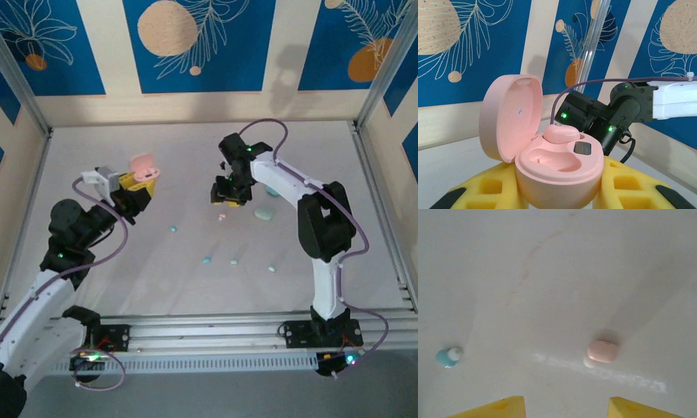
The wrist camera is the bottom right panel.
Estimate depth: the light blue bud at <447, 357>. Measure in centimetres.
20.6 cm

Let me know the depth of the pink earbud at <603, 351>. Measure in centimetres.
15.6 cm

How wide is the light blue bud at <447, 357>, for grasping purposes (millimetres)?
25 mm

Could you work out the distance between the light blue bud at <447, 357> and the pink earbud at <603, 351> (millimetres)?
154 mm

